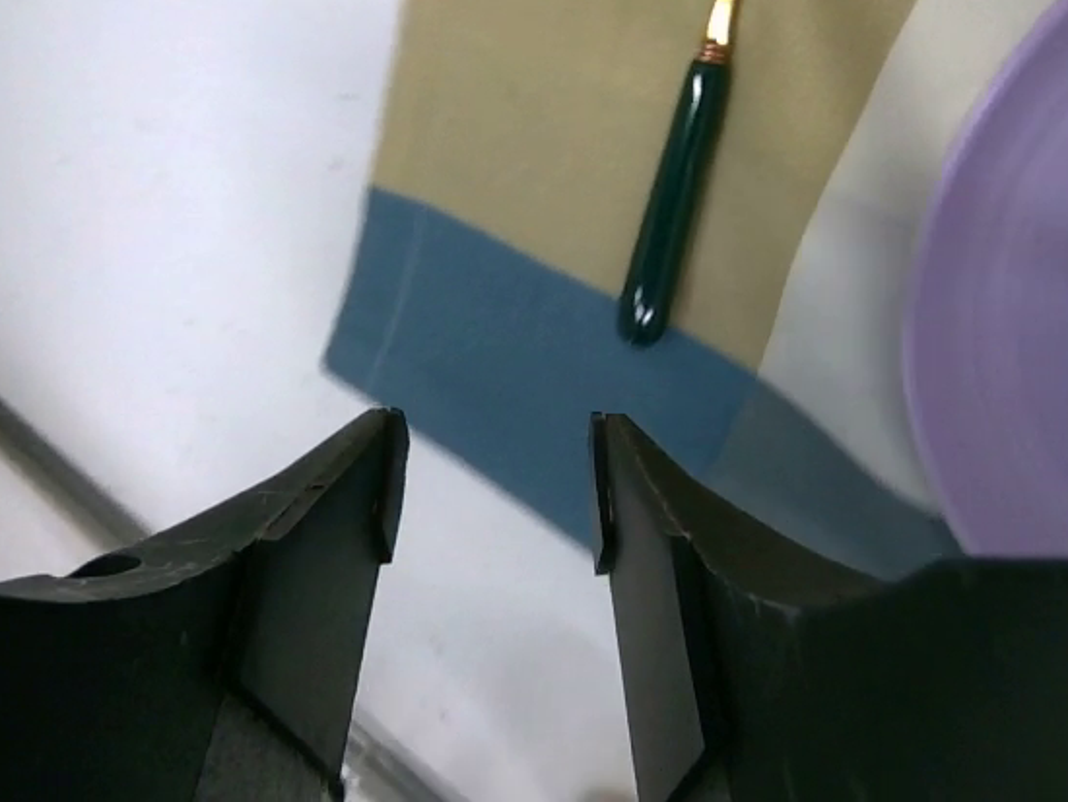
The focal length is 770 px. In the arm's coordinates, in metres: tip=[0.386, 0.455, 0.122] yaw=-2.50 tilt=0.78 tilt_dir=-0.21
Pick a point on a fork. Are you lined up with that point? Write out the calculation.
Fork: at (672, 220)
Where the gripper would land if it went straight down: (672, 318)
Offset right in the picture ≈ 0.000 m
Offset up in the picture ≈ 0.029 m
Picture right, in the arm's axes = (cos(yaw), sin(yaw)) = (cos(-2.50), sin(-2.50)) = (-0.801, -0.598)
Picture up, in the arm's axes = (-sin(yaw), cos(yaw)) = (0.598, -0.801)
Move = offset right · picture right + offset up · picture up = 0.000 · (-0.801, -0.598) + 0.029 · (0.598, -0.801) = (0.017, -0.023) m
Goal = tip + move = (0.386, 0.455) + (0.017, -0.023) = (0.403, 0.432) m
Distance to move = √(0.017² + (-0.023)²) = 0.029 m
Lined up (within 0.02 m)? 0.029 ≥ 0.02, so no
